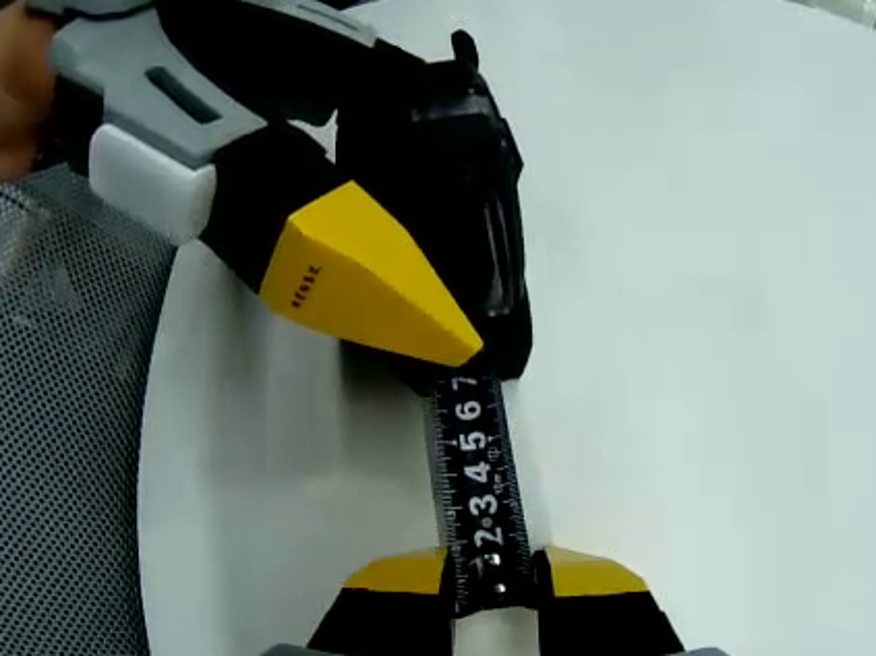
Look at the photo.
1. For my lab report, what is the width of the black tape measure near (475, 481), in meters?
0.022 m
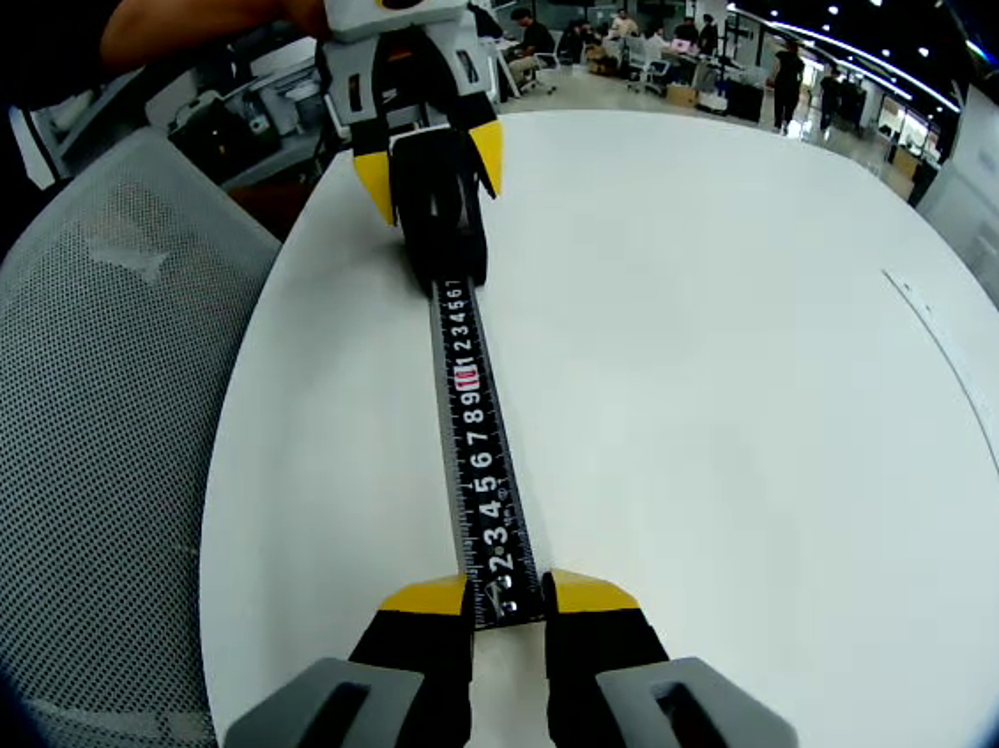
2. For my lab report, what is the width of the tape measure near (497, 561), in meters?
0.024 m
